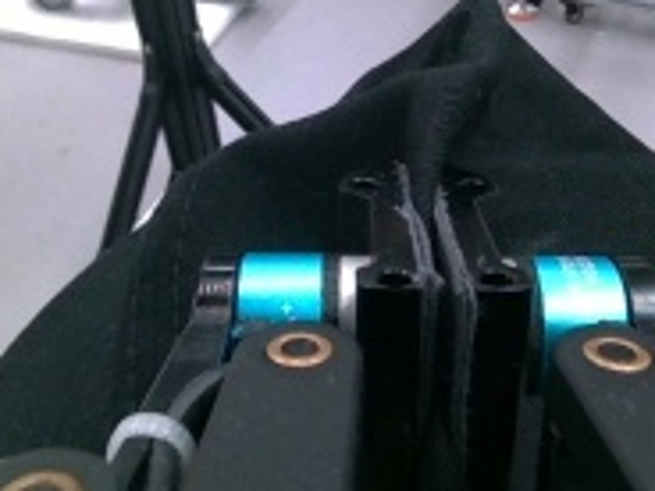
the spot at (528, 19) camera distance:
1.95 meters
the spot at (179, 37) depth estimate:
1.29 meters
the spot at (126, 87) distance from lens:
1.85 meters
